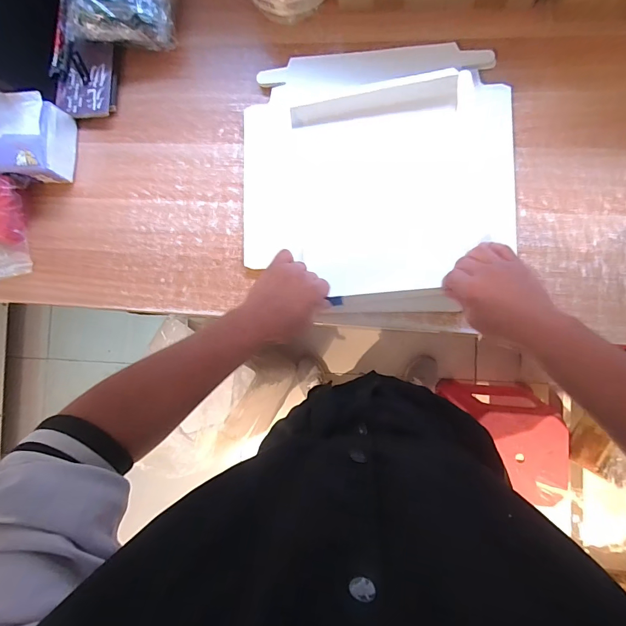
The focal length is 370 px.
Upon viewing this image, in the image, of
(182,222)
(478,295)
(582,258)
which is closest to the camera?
(478,295)

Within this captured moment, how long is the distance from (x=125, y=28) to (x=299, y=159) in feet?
1.01

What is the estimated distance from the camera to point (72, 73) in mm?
555

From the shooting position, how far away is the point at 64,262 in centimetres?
55.0

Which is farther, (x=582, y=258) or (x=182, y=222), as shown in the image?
(x=182, y=222)

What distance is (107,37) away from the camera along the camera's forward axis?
51.4 centimetres

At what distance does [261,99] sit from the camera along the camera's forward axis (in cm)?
53.0

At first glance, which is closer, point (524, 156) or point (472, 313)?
point (472, 313)

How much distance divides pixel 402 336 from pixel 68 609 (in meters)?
1.17

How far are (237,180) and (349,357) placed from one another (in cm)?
87.5

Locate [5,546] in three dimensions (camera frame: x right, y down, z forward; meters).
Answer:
(-0.170, 0.129, 0.203)

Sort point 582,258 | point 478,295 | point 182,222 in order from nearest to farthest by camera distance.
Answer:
point 478,295 < point 582,258 < point 182,222

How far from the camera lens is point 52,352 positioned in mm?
1464

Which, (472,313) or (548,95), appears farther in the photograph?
(548,95)

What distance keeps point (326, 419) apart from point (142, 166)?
45.4 cm

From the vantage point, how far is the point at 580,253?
18.29 inches

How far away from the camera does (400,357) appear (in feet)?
4.14

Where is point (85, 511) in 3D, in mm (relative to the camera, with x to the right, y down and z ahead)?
(-144, 125, 232)

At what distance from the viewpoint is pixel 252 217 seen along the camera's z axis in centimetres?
50.8

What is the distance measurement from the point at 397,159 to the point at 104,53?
460mm

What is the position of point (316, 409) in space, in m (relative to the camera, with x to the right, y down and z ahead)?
(0.004, 0.125, 0.474)

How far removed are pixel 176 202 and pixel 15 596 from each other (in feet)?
1.56

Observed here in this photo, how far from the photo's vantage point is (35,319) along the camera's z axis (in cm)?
140.1
